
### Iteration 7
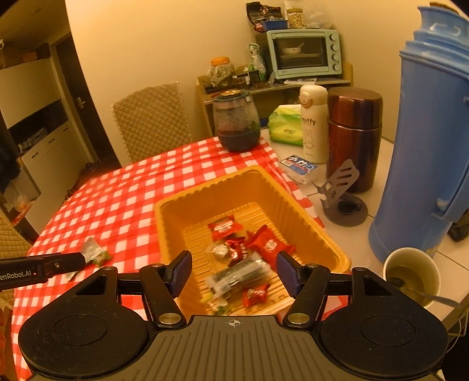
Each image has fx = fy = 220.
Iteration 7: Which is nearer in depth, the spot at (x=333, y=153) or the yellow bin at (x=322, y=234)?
yellow bin at (x=322, y=234)
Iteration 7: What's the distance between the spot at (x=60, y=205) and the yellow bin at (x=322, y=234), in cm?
280.1

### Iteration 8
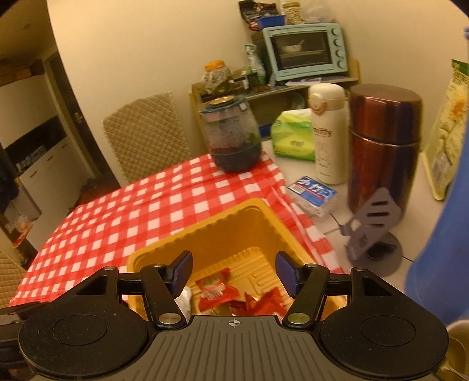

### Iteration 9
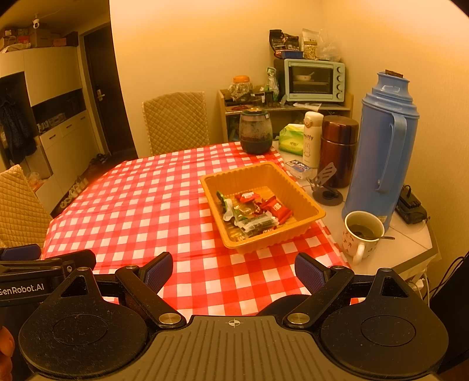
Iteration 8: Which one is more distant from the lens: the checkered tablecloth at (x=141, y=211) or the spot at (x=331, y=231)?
checkered tablecloth at (x=141, y=211)
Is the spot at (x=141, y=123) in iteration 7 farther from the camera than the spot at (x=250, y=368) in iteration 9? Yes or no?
yes
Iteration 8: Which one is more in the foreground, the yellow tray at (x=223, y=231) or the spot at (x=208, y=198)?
yellow tray at (x=223, y=231)
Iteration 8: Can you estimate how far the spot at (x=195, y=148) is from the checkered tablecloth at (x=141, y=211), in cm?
95.0
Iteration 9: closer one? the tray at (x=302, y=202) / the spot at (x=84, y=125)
tray at (x=302, y=202)
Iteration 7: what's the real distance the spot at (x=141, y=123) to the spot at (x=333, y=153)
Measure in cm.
111.2
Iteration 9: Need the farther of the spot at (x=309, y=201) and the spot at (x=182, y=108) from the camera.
spot at (x=182, y=108)
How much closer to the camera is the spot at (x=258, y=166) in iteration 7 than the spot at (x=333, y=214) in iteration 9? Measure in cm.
9.6
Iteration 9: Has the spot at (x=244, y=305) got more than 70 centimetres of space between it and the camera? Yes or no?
no
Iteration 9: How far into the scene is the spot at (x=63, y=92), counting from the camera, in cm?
193.0
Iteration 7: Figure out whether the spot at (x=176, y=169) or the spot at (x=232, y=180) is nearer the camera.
spot at (x=232, y=180)
